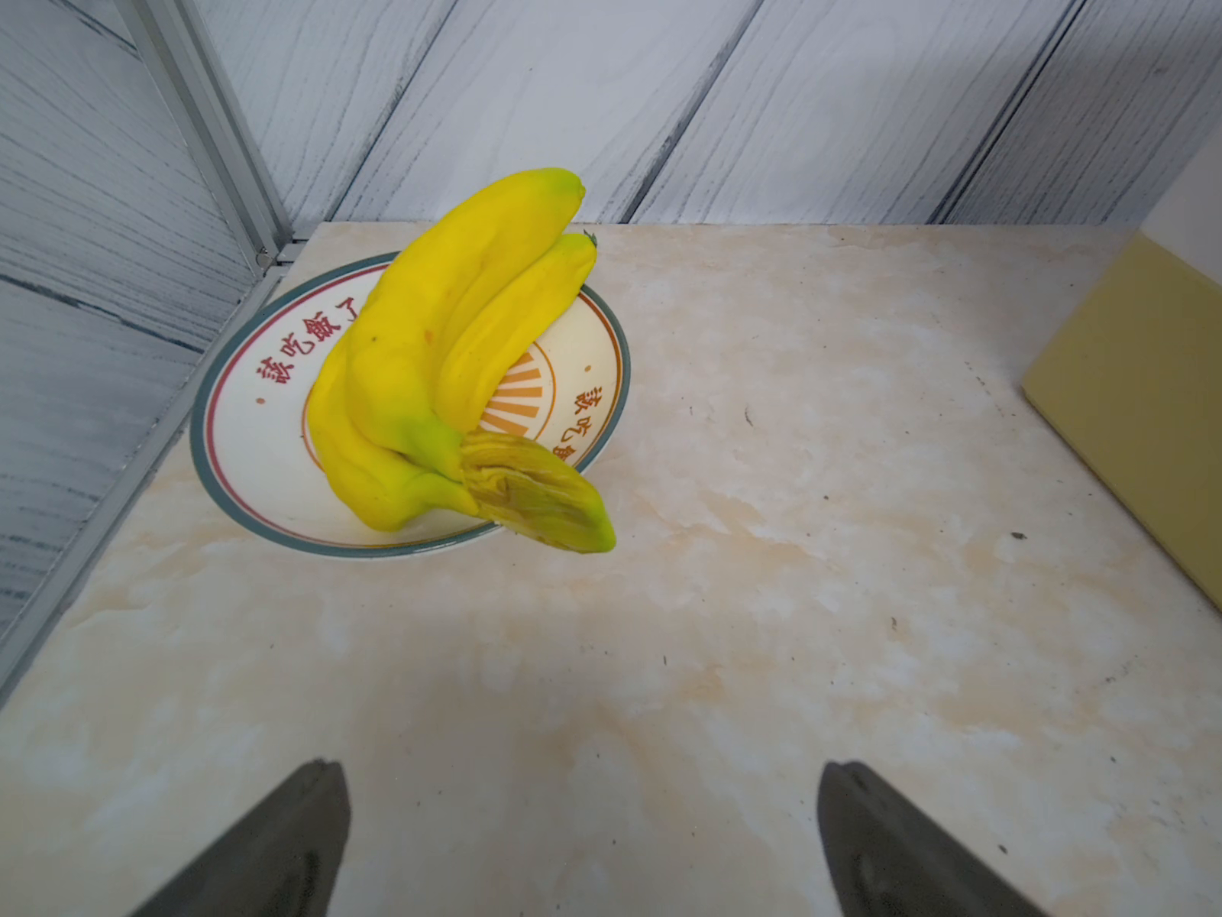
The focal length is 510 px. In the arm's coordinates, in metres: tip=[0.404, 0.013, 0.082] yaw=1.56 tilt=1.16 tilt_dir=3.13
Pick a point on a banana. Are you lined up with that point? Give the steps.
Banana: pixel (525, 307)
Spot straight below the gripper: (569, 839)
Gap right in the picture ≈ -0.018 m
Gap up in the picture ≈ 0.194 m
Picture right, in the arm's axes = (cos(yaw), sin(yaw)) = (cos(1.56), sin(1.56)) = (0.011, 1.000)
Picture up, in the arm's axes = (-sin(yaw), cos(yaw)) = (-1.000, 0.011)
Move = gap right * picture right + gap up * picture up = -0.018 * (0.011, 1.000) + 0.194 * (-1.000, 0.011) = (-0.194, -0.016) m
Goal = tip + move = (0.404, 0.013) + (-0.194, -0.016) = (0.210, -0.003) m
Distance to move = sqrt((-0.194)^2 + (-0.016)^2) = 0.195 m
Lined up (within 0.02 m)? 0.195 >= 0.02, so no
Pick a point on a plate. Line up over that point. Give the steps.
Plate: pixel (556, 403)
Spot straight below the gripper: (569, 839)
Gap right in the picture ≈ -0.005 m
Gap up in the picture ≈ 0.165 m
Picture right, in the arm's axes = (cos(yaw), sin(yaw)) = (cos(1.56), sin(1.56)) = (0.011, 1.000)
Picture up, in the arm's axes = (-sin(yaw), cos(yaw)) = (-1.000, 0.011)
Move = gap right * picture right + gap up * picture up = -0.005 * (0.011, 1.000) + 0.165 * (-1.000, 0.011) = (-0.165, -0.003) m
Goal = tip + move = (0.404, 0.013) + (-0.165, -0.003) = (0.239, 0.010) m
Distance to move = sqrt((-0.165)^2 + (-0.003)^2) = 0.165 m
Lined up before moving (within 0.02 m)? 0.165 >= 0.02, so no
